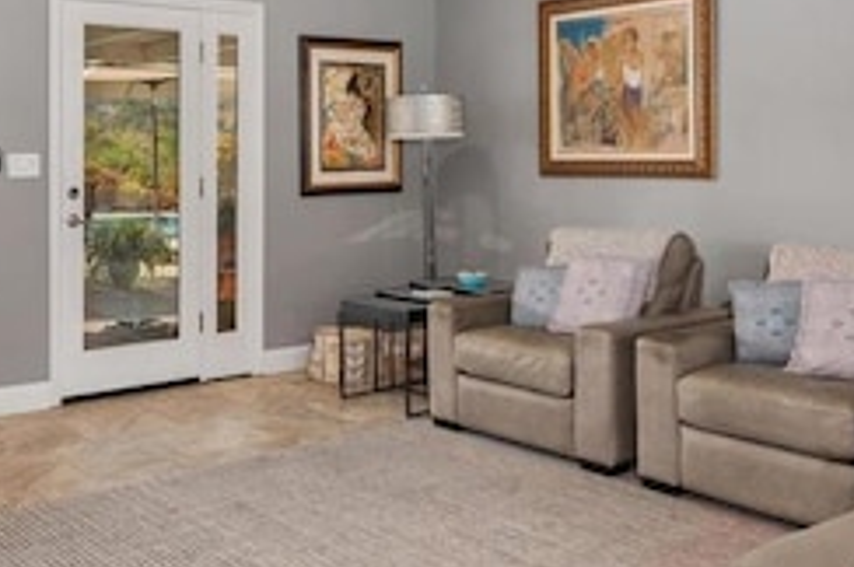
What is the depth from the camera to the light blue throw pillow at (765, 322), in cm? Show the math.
Edges: (765, 279), (765, 365)
Actual span across the line of sight: about 32.2 cm
Span in the image = 365 - 279 = 86 px
Focal length: about 1060 px
Depth = focal length * actual span / span in the image = 1060 * 32.2 / 86 = 396.9 cm
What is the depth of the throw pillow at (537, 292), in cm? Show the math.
Edges: (537, 264), (537, 328)
Actual span across the line of sight: about 28.4 cm
Span in the image = 328 - 264 = 64 px
Depth = focal length * actual span / span in the image = 1060 * 28.4 / 64 = 470.4 cm
